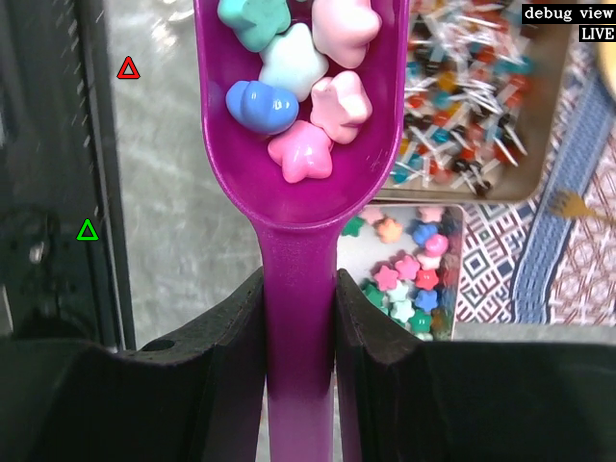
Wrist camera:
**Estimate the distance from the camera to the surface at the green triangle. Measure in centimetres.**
Around 32.2 centimetres

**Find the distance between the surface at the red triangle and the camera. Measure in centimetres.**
Around 29.5 centimetres

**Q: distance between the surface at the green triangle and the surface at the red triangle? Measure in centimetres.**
Around 13.9 centimetres

